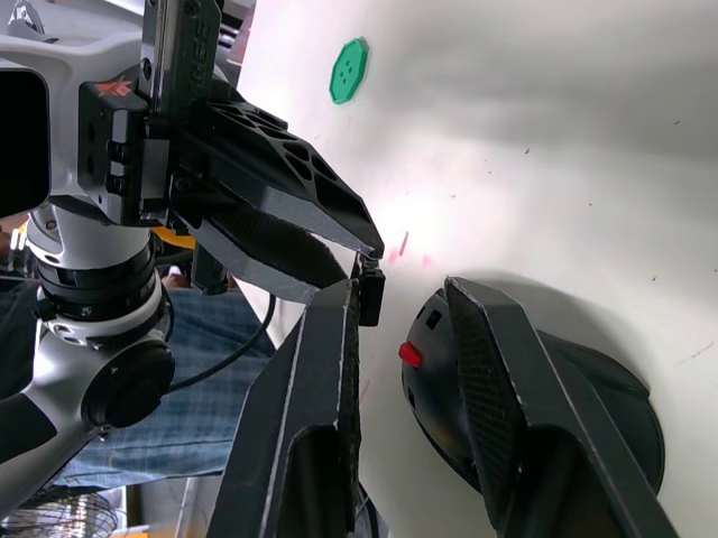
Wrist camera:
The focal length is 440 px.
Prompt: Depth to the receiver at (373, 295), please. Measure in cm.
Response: 10.5cm.

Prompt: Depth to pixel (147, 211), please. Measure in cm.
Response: 13.5cm.

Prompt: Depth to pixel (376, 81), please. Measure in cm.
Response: 28.6cm.

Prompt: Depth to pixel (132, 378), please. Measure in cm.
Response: 28.9cm.

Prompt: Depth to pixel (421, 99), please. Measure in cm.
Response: 24.3cm.

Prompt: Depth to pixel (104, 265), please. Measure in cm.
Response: 24.2cm.

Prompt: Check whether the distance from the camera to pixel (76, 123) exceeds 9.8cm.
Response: Yes

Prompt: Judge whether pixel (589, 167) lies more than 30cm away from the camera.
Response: No

